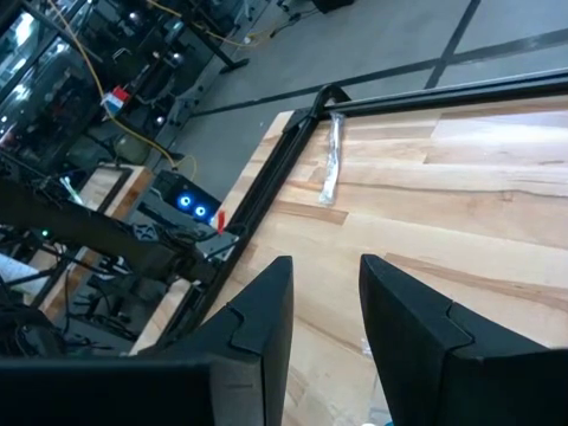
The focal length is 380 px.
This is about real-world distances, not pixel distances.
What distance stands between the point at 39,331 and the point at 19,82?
4186 mm

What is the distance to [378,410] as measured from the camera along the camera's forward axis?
37.3 cm

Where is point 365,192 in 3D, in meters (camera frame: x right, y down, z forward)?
(0.118, -0.030, 0.558)

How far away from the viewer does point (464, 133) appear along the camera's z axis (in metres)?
0.483

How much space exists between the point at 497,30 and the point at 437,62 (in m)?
0.311

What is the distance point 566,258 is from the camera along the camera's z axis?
0.327 metres

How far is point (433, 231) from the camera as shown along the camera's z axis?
43.9 cm

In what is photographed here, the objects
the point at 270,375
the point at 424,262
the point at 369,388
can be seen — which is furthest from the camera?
the point at 424,262

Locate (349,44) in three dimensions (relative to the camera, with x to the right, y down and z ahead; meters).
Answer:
(0.503, -1.288, 2.912)

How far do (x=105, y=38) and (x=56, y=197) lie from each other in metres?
4.028

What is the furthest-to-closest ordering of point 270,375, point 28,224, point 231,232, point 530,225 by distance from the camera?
point 231,232
point 28,224
point 530,225
point 270,375

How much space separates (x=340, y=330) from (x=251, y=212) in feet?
1.073

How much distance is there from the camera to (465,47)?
1929mm

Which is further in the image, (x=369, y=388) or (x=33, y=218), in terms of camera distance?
(x=33, y=218)

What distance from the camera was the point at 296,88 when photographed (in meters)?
3.168

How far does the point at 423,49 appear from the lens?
2192 mm

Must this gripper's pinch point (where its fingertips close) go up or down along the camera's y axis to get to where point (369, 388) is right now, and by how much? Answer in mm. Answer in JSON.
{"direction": "down", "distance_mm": 162}

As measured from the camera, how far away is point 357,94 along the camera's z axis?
2438 mm

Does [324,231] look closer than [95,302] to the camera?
Yes

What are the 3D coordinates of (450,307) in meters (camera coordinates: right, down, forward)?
(0.032, 0.018, 0.072)

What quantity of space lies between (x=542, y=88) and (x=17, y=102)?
14.084 feet

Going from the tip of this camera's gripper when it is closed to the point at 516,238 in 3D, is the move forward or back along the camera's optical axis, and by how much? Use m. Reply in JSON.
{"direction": "forward", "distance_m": 0.258}

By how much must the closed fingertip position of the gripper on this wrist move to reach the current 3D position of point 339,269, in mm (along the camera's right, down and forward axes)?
(60, 57, 404)

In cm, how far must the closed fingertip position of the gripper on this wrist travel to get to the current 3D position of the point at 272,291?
3.3

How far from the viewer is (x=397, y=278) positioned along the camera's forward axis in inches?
3.43

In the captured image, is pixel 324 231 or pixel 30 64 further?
pixel 30 64

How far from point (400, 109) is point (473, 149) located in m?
0.167
